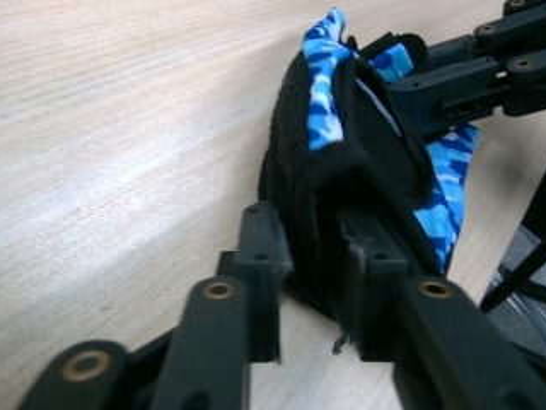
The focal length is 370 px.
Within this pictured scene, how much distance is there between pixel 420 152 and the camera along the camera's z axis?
11.3cm

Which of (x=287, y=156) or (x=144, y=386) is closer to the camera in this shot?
(x=144, y=386)

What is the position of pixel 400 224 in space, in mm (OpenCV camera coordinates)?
(31, 5, 89)

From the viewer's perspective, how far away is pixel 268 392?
0.098 metres

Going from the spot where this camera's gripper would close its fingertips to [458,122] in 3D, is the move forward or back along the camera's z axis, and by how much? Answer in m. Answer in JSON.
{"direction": "forward", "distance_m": 0.020}

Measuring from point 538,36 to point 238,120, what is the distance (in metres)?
0.125

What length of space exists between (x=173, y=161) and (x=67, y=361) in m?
0.069

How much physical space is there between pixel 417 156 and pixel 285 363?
0.072 m

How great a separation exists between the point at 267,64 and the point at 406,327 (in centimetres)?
12.0

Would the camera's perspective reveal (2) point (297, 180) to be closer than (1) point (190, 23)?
Yes

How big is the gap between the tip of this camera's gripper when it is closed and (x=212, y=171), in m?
0.035

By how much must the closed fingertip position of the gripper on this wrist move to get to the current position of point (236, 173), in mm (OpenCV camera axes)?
(-22, -18, 9)

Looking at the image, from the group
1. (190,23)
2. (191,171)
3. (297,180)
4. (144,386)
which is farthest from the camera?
(190,23)

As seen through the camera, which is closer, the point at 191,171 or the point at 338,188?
the point at 338,188

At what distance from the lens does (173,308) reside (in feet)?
0.315

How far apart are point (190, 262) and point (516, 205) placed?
6.75 inches

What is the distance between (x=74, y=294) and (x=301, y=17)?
0.506ft

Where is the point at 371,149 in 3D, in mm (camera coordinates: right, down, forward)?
(28, -16, 104)

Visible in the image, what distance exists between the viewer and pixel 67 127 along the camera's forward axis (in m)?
0.104

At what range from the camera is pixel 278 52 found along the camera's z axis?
0.520ft

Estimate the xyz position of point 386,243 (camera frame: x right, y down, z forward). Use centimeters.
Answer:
(2.3, 0.8, 7.6)

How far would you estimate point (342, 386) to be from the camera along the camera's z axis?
10.7cm

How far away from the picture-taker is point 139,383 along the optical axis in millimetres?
60

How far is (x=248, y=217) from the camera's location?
91mm

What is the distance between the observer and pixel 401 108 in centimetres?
13.0

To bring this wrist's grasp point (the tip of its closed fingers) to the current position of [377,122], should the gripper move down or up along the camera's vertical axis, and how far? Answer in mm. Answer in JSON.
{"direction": "up", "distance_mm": 34}

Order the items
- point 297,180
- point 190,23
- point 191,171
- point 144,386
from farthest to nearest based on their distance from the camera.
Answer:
point 190,23
point 191,171
point 297,180
point 144,386
